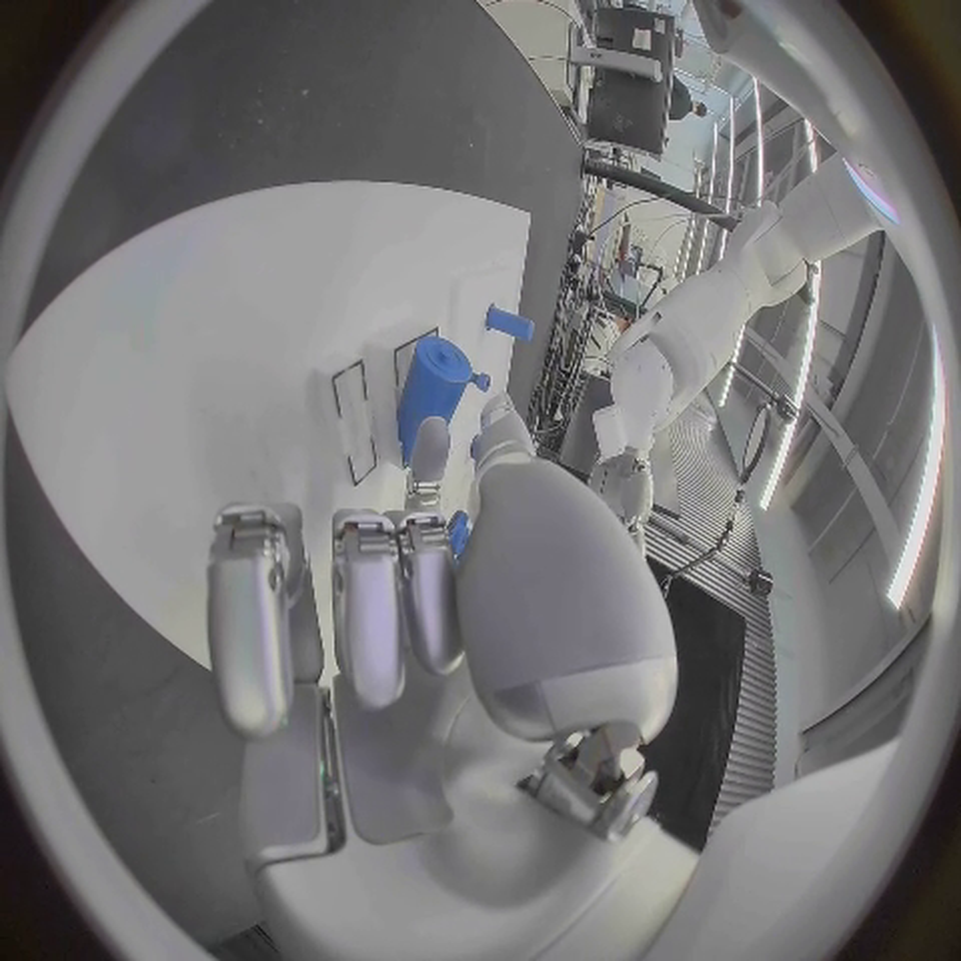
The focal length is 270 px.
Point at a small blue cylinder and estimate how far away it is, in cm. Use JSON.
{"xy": [439, 375], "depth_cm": 13.5}
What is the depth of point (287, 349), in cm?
8.9
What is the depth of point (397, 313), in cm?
13.8
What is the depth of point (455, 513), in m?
0.354
